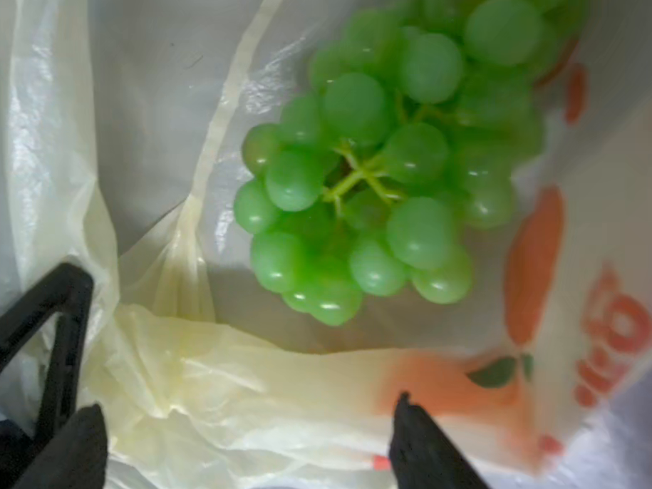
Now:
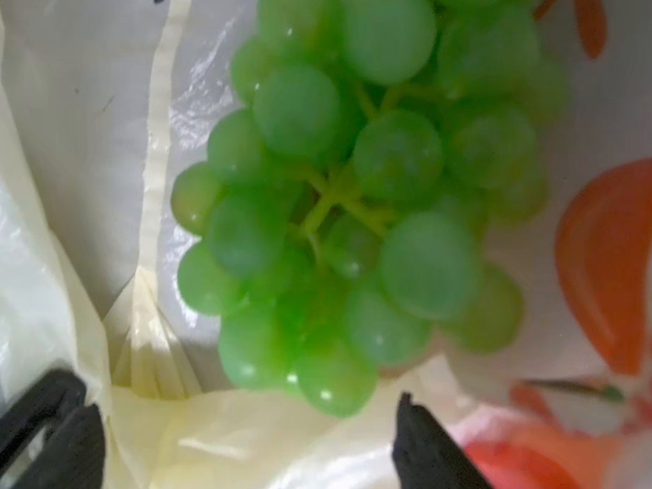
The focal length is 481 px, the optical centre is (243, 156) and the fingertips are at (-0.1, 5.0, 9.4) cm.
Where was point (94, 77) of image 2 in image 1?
[189, 37]
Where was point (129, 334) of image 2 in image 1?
[166, 247]
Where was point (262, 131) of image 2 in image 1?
[326, 114]
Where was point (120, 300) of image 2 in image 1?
[166, 219]
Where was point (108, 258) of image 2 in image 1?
[163, 184]
